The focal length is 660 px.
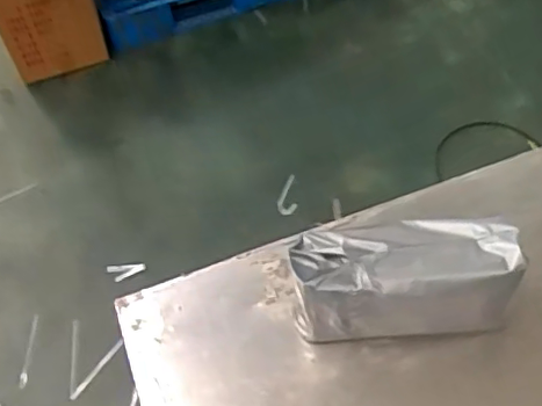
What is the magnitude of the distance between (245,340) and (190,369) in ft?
0.264

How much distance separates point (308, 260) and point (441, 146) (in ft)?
4.415

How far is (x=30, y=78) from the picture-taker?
2437mm

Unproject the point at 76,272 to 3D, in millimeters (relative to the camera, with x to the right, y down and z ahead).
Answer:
(-598, 212, 2013)

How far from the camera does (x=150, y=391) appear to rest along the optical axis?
847 mm

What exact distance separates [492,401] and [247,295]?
0.343 m

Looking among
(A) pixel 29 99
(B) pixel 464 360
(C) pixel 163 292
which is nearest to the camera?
(B) pixel 464 360

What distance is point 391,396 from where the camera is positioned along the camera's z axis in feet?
2.705

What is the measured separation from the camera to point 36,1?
2264 millimetres

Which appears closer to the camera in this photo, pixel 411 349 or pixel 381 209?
pixel 411 349

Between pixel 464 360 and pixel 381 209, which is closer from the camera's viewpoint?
pixel 464 360

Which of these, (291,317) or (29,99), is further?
(29,99)

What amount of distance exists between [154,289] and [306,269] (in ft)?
0.917

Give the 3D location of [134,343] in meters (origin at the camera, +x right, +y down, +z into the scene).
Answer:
(-0.186, 0.191, 0.890)

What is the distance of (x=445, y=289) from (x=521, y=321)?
15.0cm

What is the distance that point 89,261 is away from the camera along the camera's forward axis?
6.575 ft

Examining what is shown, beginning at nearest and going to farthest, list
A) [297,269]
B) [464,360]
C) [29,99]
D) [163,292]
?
[297,269] → [464,360] → [163,292] → [29,99]

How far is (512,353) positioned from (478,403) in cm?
8.1

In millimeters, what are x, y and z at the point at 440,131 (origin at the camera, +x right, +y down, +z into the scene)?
(517, -218, 2011)

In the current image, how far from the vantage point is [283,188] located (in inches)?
80.30

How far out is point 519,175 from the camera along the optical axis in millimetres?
998

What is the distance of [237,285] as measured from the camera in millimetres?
934

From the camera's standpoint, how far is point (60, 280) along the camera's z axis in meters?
2.024
